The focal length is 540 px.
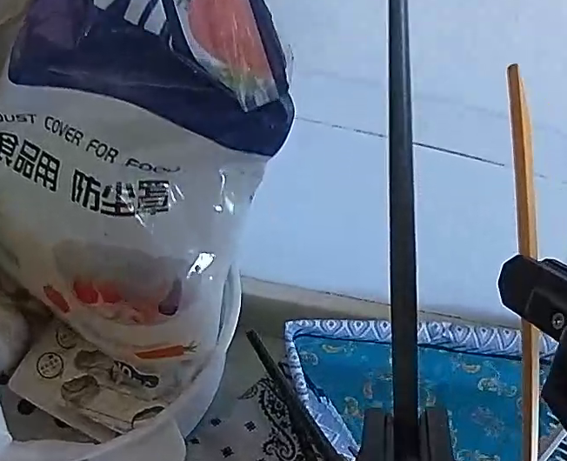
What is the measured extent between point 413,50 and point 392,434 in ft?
0.694

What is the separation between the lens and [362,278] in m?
0.357

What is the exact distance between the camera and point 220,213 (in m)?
0.224

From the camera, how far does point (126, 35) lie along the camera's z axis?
6.18 inches

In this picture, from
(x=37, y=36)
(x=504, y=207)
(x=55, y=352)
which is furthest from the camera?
(x=504, y=207)

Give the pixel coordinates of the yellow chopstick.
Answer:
(523, 217)

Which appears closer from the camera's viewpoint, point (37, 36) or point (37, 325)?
point (37, 36)

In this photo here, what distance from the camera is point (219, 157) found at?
0.201 metres

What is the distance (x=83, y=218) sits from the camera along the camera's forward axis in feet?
0.680

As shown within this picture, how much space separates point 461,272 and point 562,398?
0.827ft

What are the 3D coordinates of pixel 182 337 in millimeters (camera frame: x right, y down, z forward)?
(-48, 48, 242)

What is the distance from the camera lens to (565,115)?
25.8 centimetres

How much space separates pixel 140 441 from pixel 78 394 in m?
0.060

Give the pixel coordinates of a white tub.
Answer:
(165, 425)

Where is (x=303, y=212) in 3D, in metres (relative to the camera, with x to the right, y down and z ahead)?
(0.012, -0.011, 0.334)

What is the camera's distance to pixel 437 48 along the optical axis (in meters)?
0.255

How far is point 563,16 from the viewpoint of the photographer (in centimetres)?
22.7

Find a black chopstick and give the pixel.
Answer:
(402, 217)

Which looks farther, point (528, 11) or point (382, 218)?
point (382, 218)

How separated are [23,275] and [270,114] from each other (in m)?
0.159
